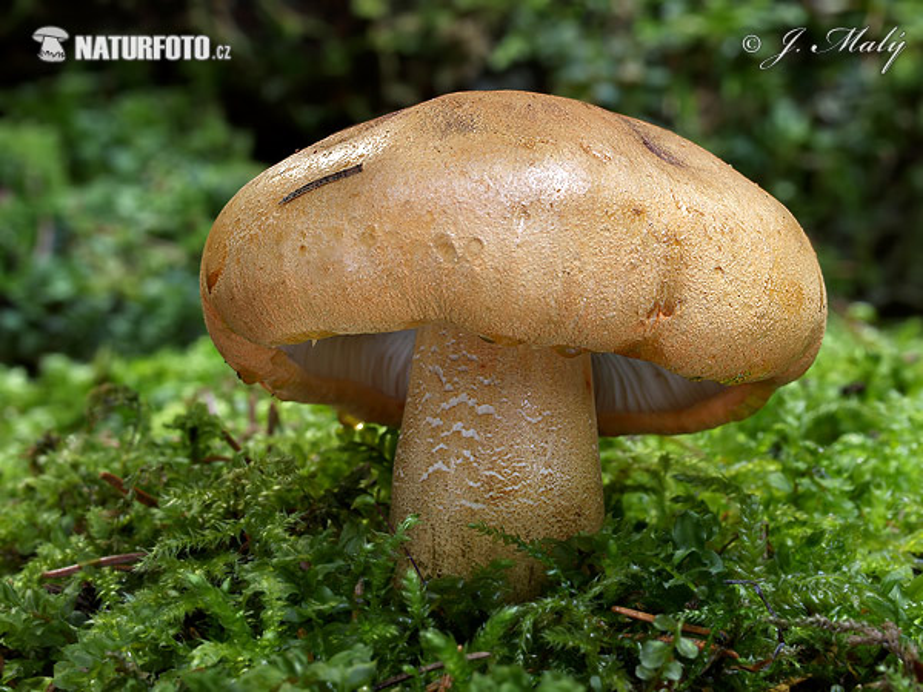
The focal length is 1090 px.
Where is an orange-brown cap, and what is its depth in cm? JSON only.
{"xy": [514, 262], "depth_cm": 15.0}
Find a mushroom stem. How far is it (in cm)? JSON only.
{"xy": [496, 451], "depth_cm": 17.9}
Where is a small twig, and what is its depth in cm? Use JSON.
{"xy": [96, 565], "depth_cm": 18.8}
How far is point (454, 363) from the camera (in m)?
0.18
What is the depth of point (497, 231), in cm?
15.0
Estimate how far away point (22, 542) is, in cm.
20.4
